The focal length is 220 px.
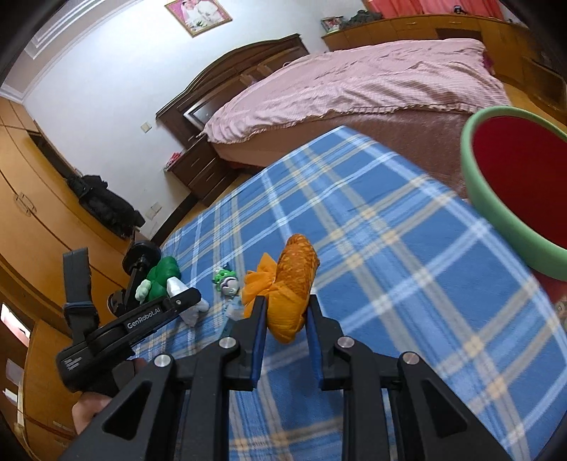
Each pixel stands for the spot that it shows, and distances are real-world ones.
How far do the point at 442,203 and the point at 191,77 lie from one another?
2396mm

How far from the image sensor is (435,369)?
97mm

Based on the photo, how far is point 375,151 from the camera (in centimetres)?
24.9

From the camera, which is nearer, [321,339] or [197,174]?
[321,339]

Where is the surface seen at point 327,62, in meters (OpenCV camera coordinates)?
(0.369, -1.583, 1.354)

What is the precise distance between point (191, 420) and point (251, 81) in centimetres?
248.8

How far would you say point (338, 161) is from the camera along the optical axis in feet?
0.911

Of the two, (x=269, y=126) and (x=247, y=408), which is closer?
(x=247, y=408)

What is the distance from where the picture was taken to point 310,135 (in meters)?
0.809

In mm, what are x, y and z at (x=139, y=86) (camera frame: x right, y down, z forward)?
(-1361, -1504, 1273)

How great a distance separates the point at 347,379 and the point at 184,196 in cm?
224.0

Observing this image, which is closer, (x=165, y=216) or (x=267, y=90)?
(x=267, y=90)

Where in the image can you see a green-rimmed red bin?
(513,187)

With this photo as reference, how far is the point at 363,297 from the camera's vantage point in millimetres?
156

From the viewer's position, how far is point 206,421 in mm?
41

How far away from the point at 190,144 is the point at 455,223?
2.046m

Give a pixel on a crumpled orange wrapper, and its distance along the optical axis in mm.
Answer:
[289,287], 109 mm

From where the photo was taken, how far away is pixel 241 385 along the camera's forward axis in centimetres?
6.5

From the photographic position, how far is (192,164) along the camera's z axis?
5.291 feet
